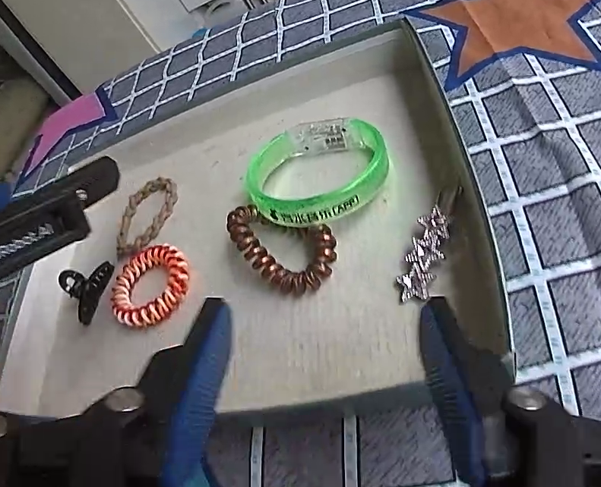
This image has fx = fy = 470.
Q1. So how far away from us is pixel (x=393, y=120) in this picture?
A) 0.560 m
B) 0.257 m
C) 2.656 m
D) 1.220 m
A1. B

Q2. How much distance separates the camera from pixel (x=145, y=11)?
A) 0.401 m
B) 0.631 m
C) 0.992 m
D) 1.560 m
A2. C

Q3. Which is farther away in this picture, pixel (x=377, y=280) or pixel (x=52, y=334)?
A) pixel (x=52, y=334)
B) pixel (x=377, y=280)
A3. A

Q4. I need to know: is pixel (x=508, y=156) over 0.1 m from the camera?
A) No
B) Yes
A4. B

